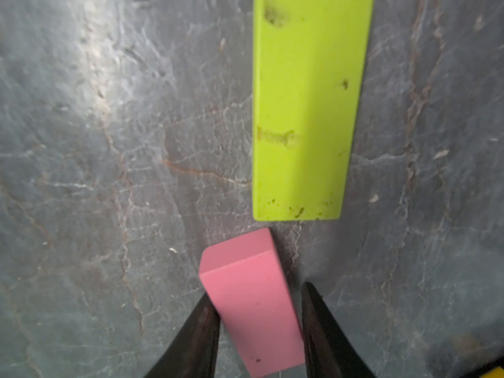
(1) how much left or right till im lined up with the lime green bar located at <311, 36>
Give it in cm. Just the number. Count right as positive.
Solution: 1.3
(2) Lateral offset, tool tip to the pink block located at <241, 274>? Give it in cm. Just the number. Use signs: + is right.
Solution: -0.7
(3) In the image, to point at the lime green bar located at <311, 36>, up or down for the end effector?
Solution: up
